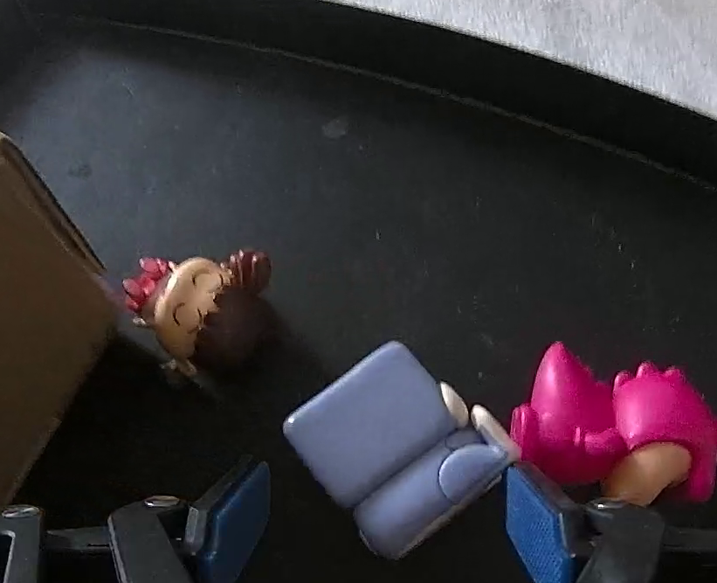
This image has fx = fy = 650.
estimated depth of point (501, 347) (centimeters): 20
purple-blue plastic toy (x, y): (375, 430)
the black tray at (454, 157) depth (centimeters): 24
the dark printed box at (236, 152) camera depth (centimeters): No dark printed box in view
